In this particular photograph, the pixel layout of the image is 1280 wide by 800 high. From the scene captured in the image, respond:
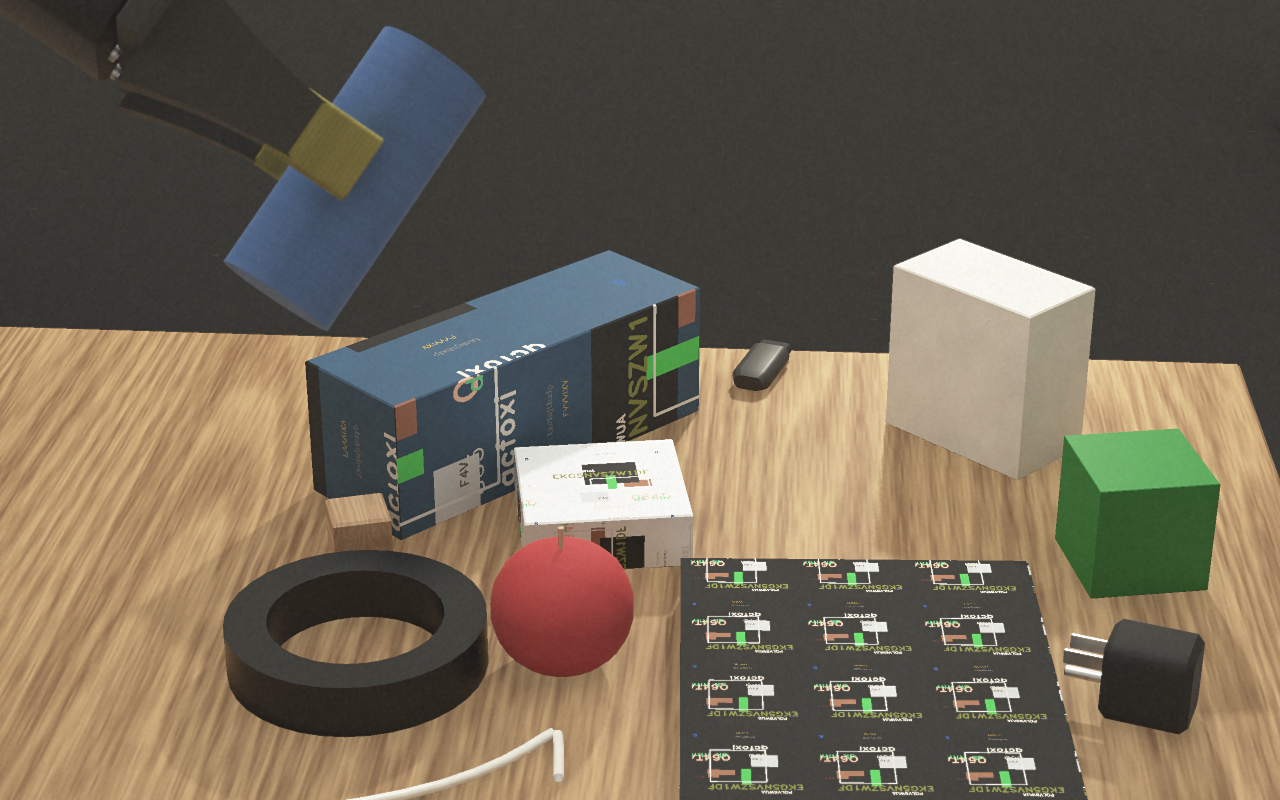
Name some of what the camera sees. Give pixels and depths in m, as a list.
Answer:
- block (1136,513): 1.071 m
- plug (761,365): 1.282 m

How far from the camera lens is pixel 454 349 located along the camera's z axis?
115.9 centimetres

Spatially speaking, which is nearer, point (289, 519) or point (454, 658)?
point (454, 658)

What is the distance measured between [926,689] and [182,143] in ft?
11.121

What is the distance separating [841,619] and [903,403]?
21.6 cm

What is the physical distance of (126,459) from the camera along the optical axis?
3.966ft

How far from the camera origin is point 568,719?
1.002 meters

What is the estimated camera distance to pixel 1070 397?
1.197 meters

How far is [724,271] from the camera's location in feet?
12.146

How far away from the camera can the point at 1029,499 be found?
117.2cm

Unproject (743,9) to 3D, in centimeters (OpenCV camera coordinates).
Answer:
(21.1, -79.7, 490.7)

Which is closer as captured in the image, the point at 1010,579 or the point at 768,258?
the point at 1010,579

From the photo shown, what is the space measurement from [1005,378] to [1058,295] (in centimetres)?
4.8

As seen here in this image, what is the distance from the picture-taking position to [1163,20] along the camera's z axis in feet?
15.887

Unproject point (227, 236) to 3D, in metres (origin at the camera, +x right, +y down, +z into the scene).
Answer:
(-0.657, -0.260, 3.827)

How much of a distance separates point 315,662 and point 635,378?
28.1cm

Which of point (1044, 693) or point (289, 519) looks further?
point (289, 519)

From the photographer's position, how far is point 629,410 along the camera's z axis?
3.997 ft
